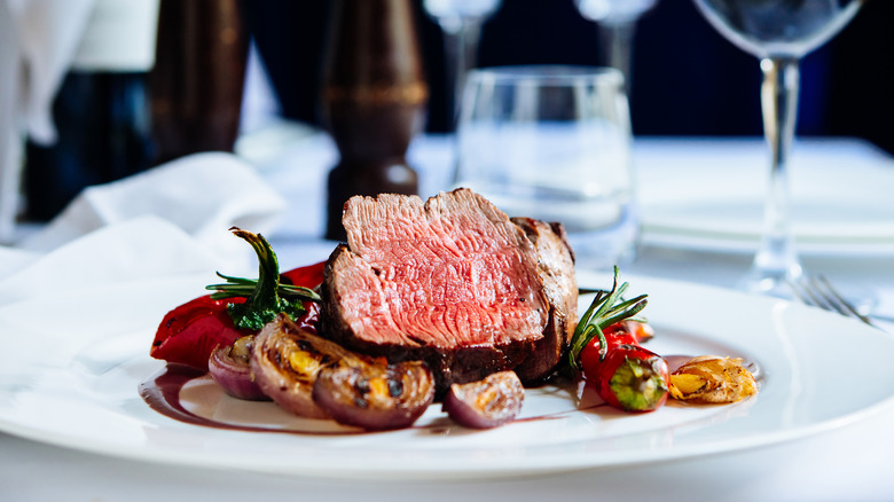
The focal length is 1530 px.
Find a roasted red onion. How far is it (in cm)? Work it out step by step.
Pixel: (375, 393)
Edges: (313, 393), (433, 392)
Apparent span = sqrt((433 - 313)^2 + (393 - 392)^2) = 120 px
Physical span ≈ 3.8 cm
Depth = focal length * physical span / apparent span = 1530 * 3.8 / 120 = 48.5 cm
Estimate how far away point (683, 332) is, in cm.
62.3
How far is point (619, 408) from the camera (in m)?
0.516
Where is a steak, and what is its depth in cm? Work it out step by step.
Pixel: (445, 285)
Edges: (328, 260), (566, 313)
Apparent span = sqrt((566 - 328)^2 + (313 - 260)^2) = 244 px
Physical span ≈ 8.9 cm
Depth = focal length * physical span / apparent span = 1530 * 8.9 / 244 = 55.8 cm
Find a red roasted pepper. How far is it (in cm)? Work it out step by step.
Pixel: (218, 322)
Edges: (149, 352), (321, 281)
Apparent span = sqrt((321 - 149)^2 + (352 - 281)^2) = 186 px
Physical span ≈ 6.8 cm
Depth = focal length * physical span / apparent span = 1530 * 6.8 / 186 = 55.9 cm
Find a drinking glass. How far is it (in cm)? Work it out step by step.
Pixel: (555, 153)
Edges: (479, 70), (635, 246)
Apparent span = sqrt((635 - 479)^2 + (246 - 70)^2) = 235 px
Physical span ≈ 11.7 cm
Depth = focal length * physical span / apparent span = 1530 * 11.7 / 235 = 76.2 cm
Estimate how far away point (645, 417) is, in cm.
50.7
